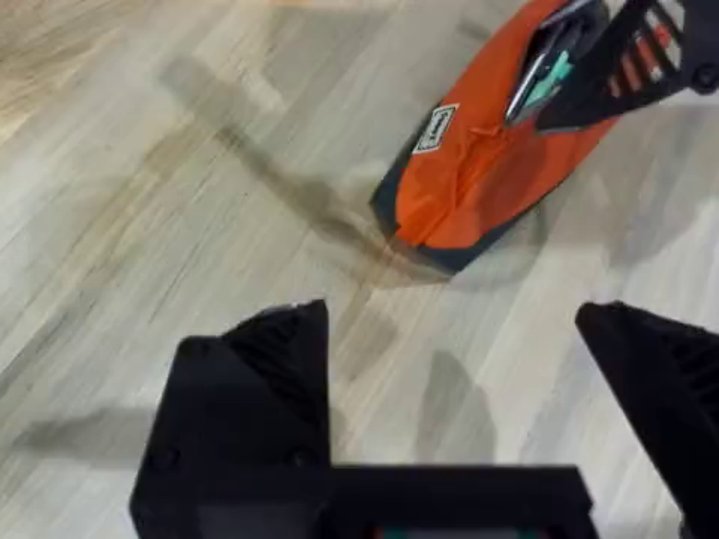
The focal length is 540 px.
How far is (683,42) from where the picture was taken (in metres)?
0.182

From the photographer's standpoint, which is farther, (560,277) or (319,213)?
(560,277)

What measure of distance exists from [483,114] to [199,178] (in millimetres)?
174

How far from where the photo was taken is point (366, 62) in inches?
15.60

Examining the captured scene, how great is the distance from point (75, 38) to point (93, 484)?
278 millimetres

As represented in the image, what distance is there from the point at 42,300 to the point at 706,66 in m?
0.322

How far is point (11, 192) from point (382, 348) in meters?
0.239

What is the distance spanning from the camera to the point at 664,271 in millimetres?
400

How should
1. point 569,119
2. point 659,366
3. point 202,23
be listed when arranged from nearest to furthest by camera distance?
point 659,366 → point 569,119 → point 202,23

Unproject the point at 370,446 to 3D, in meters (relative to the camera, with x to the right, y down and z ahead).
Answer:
(0.006, 0.103, 0.317)

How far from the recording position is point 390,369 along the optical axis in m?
0.333

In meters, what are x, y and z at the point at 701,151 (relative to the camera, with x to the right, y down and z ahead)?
(0.268, -0.092, 0.443)

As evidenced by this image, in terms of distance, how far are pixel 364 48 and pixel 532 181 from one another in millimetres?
167

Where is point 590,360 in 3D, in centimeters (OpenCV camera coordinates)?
(15.1, 6.0, 36.6)

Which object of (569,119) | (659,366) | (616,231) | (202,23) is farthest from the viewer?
(616,231)

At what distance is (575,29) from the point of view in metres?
0.291

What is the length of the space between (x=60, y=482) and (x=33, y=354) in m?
0.070

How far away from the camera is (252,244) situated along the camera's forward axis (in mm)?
336

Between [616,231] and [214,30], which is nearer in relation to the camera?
[214,30]

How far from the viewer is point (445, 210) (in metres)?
0.301

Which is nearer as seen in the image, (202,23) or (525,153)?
(525,153)

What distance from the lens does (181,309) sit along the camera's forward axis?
0.315m

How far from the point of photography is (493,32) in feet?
1.413
